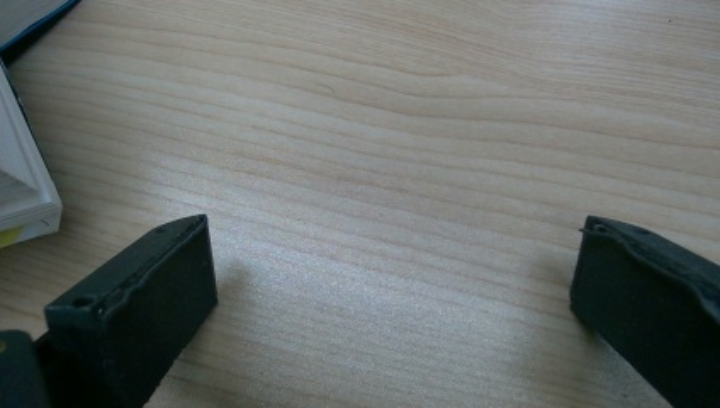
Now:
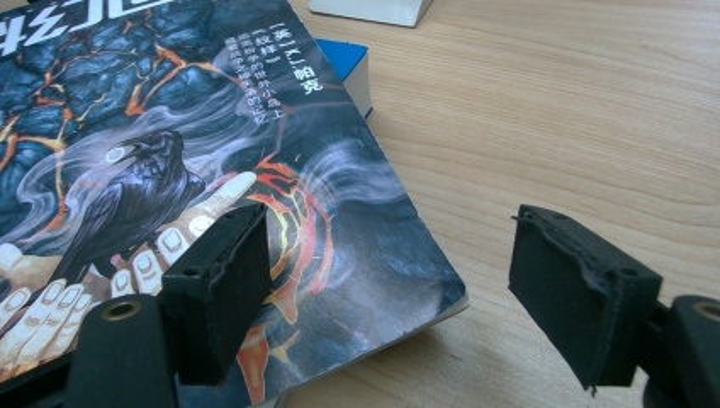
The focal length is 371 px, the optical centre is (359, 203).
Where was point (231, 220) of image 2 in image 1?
on the gripper
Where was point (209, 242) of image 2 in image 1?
on the gripper
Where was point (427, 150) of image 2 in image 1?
[149, 36]
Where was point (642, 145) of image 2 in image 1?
[398, 19]
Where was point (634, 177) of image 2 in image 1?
[383, 53]
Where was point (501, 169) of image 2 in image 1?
[236, 52]
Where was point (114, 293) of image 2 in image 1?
out of view
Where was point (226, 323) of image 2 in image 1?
on the gripper
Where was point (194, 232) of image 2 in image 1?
out of view
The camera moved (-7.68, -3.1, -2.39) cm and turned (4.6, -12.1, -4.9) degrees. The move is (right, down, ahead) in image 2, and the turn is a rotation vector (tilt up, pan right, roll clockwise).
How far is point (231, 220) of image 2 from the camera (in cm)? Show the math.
In image 1: it moves with the camera, so can't triangulate
Depth ~ 8.5 cm
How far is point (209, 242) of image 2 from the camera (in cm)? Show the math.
In image 1: it moves with the camera, so can't triangulate
Depth ~ 7.5 cm
